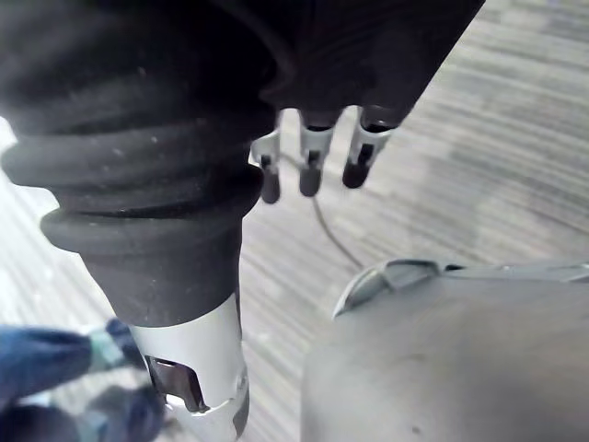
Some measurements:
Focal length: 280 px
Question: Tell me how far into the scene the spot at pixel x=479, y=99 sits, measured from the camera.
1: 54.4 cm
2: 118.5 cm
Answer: 1

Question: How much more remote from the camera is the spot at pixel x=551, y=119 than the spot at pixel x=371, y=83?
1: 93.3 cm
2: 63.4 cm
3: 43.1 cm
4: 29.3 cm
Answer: 3

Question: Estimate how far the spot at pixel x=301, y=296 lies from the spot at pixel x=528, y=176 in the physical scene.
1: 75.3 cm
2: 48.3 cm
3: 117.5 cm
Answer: 2

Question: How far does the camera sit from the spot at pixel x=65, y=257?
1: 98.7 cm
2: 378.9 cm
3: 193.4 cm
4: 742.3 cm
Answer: 1

